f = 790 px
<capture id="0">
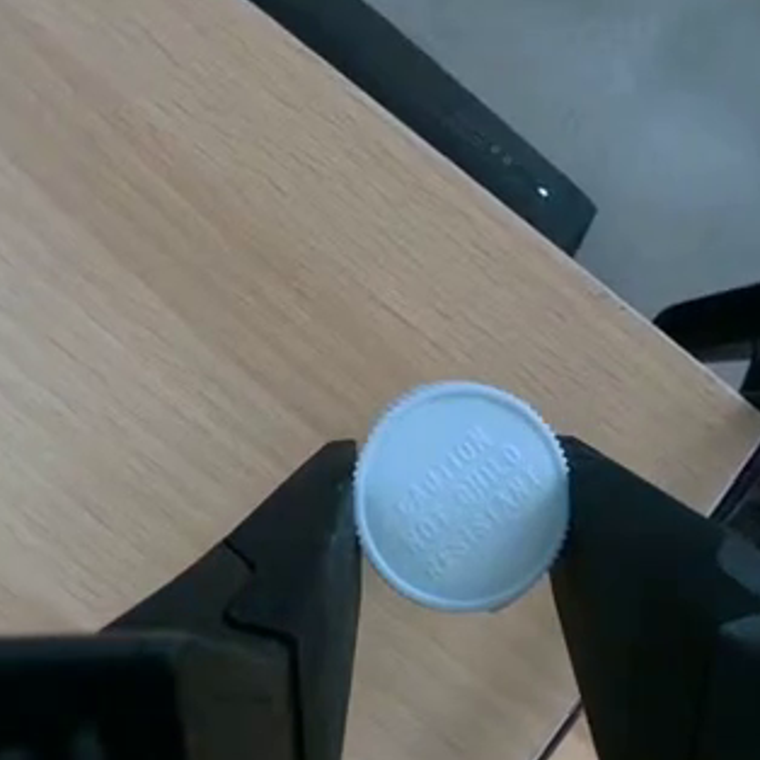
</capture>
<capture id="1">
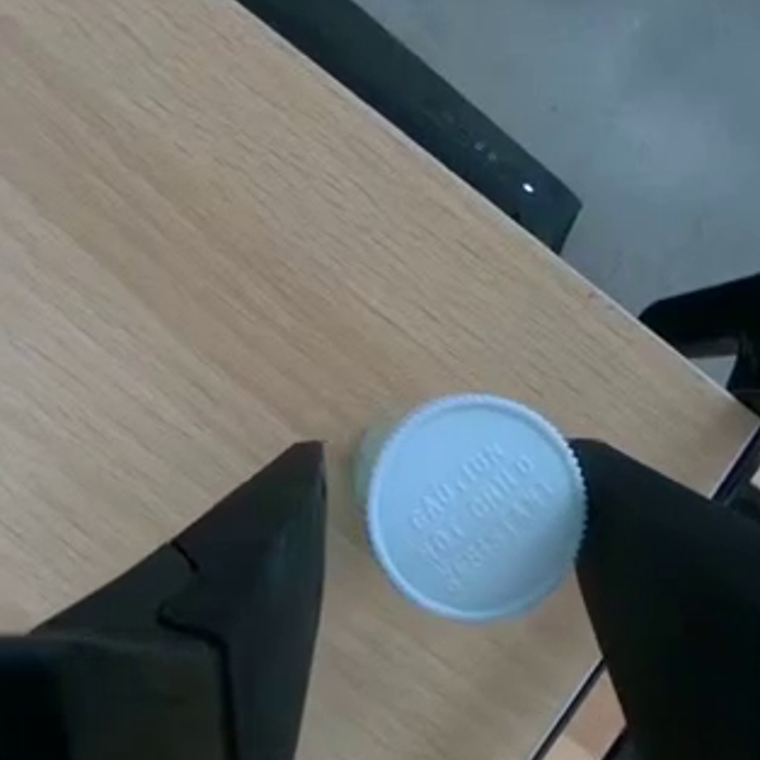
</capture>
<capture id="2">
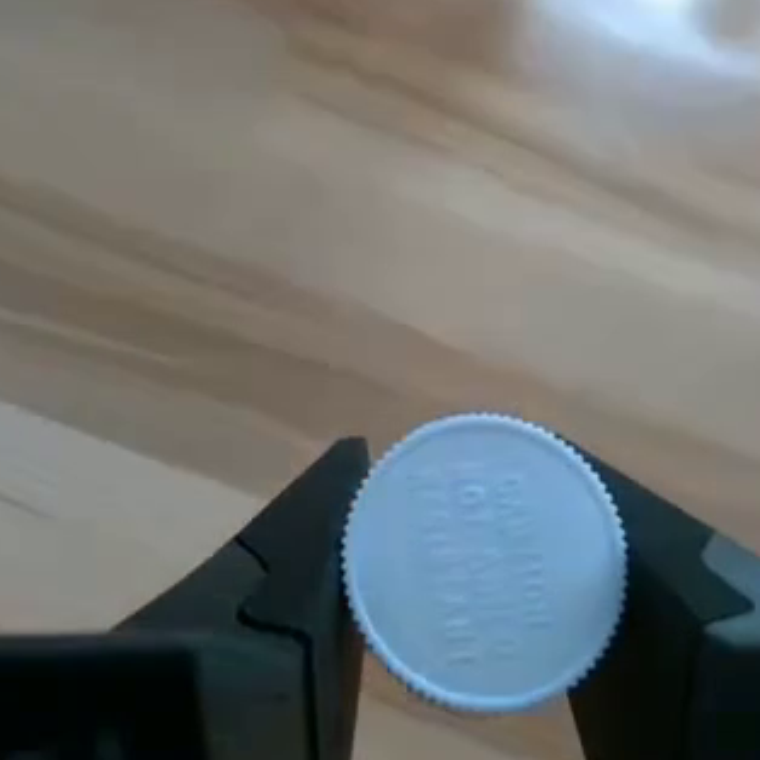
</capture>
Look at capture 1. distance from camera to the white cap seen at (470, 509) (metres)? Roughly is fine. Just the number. 0.09
